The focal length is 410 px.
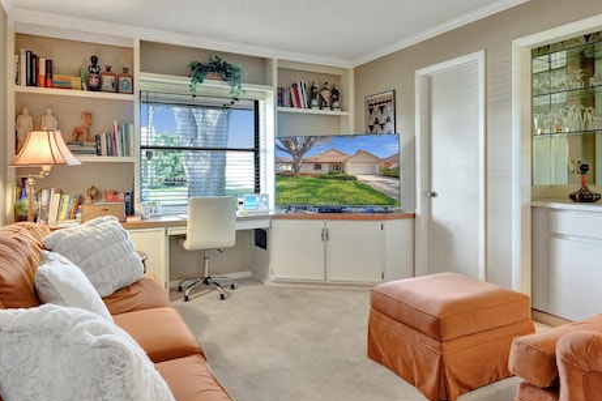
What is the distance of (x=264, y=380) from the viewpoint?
2337 millimetres

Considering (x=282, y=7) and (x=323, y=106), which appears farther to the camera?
(x=323, y=106)

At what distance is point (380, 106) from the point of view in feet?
15.0

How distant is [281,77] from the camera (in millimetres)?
4763

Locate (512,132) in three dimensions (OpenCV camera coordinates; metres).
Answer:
(1.64, -0.53, 3.23)

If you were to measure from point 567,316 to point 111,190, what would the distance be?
12.7ft

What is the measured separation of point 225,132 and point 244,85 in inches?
22.2

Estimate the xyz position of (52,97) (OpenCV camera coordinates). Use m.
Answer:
(-2.19, -0.91, 3.56)

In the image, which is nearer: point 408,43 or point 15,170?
point 15,170

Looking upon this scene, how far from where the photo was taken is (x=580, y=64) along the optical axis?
3.27 metres

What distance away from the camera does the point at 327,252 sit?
420cm

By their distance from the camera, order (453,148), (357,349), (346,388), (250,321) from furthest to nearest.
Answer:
1. (453,148)
2. (250,321)
3. (357,349)
4. (346,388)

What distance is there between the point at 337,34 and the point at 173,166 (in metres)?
2.12

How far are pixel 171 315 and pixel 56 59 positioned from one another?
2.83 meters

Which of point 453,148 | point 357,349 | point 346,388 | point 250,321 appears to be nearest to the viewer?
point 346,388

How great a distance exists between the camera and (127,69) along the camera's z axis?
385 cm

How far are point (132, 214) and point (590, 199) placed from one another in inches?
150

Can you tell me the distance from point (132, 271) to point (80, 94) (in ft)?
6.48

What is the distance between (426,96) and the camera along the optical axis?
4073 mm

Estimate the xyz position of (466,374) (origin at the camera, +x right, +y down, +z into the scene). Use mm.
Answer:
(843, 883, 2170)

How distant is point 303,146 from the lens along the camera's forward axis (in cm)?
435

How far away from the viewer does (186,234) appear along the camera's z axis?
12.4 ft
